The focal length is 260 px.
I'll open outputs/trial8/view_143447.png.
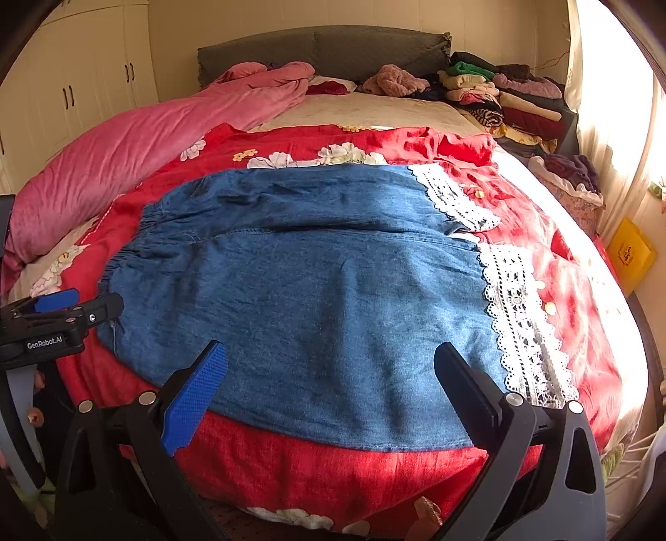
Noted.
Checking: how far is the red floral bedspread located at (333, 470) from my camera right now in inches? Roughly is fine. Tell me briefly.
It's 6 inches away.
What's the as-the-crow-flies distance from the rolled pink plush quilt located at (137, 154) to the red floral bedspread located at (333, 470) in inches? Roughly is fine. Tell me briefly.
roughly 29 inches
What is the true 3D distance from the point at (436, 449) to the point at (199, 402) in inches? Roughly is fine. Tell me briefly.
The distance is about 6 inches.
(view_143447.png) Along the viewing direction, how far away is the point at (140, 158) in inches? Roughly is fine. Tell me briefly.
Approximately 18 inches.
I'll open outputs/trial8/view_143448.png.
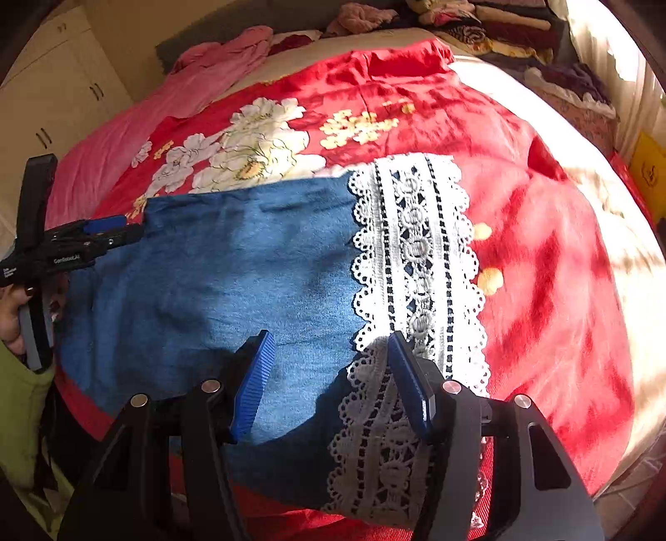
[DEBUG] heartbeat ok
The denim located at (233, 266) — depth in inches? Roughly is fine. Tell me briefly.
Estimated at 7 inches.
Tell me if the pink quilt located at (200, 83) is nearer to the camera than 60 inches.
Yes.
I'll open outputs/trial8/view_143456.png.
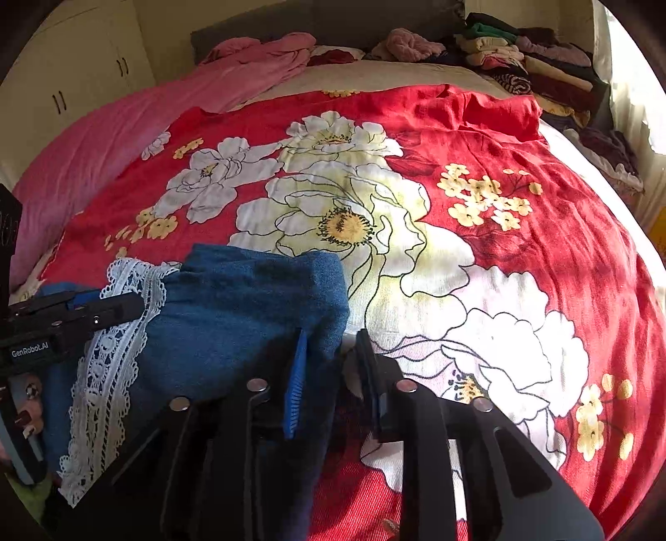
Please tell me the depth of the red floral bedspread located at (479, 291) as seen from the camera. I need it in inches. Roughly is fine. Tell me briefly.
It's about 5 inches away.
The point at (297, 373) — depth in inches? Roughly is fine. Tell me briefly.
3 inches.
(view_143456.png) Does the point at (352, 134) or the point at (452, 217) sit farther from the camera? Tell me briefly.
the point at (352, 134)
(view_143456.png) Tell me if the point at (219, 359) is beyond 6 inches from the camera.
No.
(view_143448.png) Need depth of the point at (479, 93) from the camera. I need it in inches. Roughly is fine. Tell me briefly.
10 inches.
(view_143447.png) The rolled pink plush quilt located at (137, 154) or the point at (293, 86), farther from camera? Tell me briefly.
The point at (293, 86) is farther.
